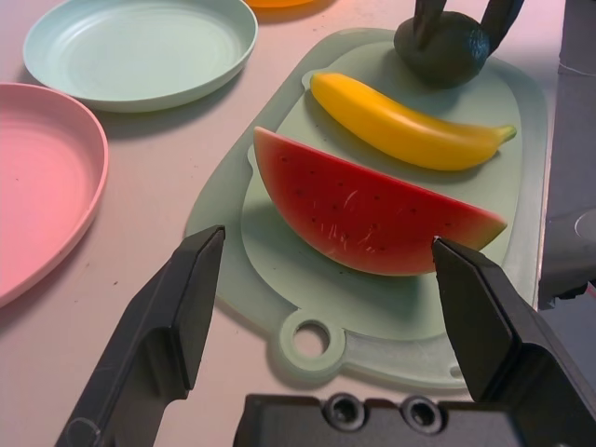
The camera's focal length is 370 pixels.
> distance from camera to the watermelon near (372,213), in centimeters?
16.8
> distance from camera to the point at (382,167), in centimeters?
25.4
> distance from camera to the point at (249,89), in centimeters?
30.0
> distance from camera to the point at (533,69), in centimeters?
32.4
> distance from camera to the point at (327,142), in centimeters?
26.6
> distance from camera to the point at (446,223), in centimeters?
15.5
